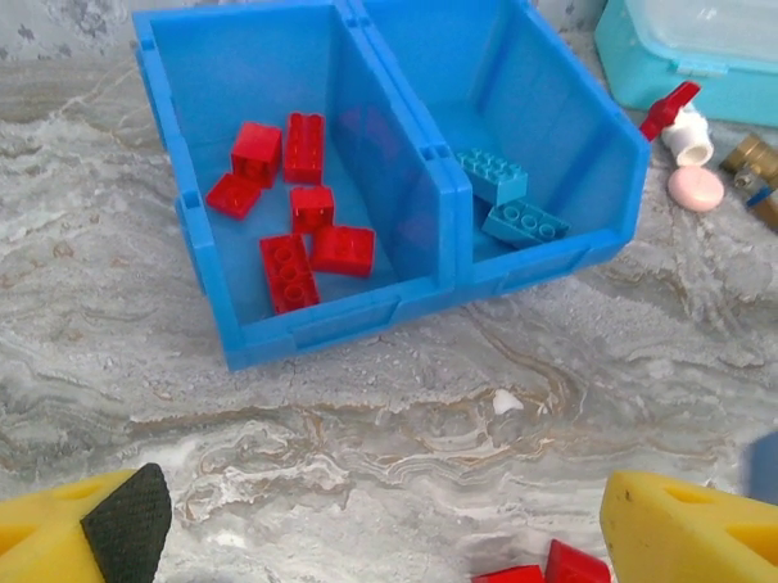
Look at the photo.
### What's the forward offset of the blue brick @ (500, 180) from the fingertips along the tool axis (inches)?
13.1

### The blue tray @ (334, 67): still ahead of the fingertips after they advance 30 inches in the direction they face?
no

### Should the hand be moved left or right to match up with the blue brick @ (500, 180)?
right

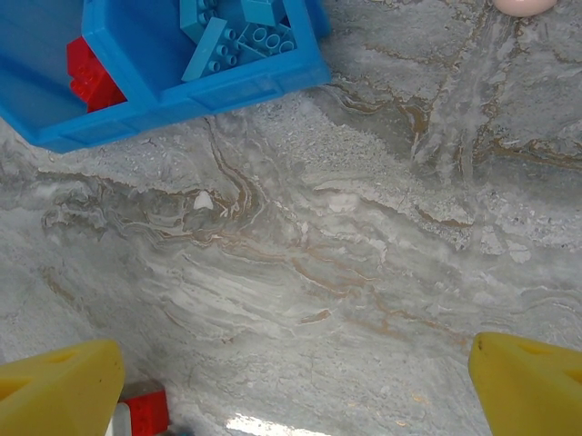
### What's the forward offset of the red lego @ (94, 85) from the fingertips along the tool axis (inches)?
11.8

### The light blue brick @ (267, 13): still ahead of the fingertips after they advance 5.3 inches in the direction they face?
yes

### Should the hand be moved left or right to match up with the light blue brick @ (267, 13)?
left

